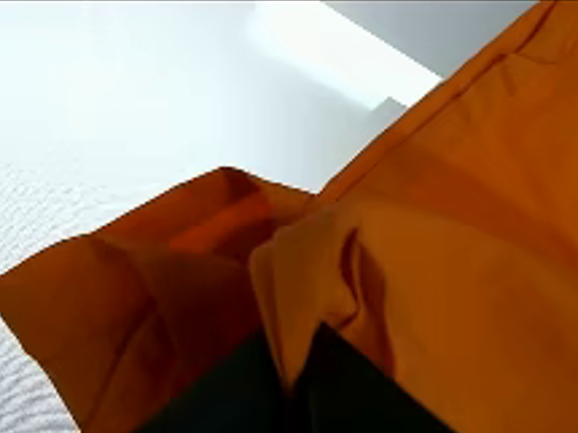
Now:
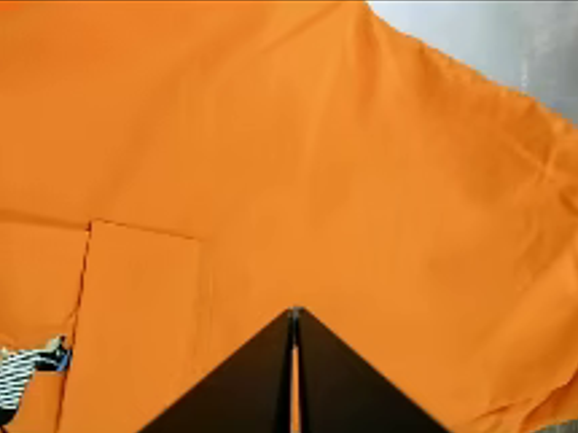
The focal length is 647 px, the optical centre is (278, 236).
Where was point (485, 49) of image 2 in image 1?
out of view
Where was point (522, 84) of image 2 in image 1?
out of view
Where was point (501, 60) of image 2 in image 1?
out of view
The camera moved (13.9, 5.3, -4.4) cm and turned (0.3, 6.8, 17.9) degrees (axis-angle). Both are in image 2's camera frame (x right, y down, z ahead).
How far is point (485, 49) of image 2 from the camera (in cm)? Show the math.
In image 1: out of view, so can't triangulate
Depth by eye ≈ 43.8 cm
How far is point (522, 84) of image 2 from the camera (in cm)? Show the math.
In image 1: out of view, so can't triangulate
Depth by eye ≈ 45.0 cm
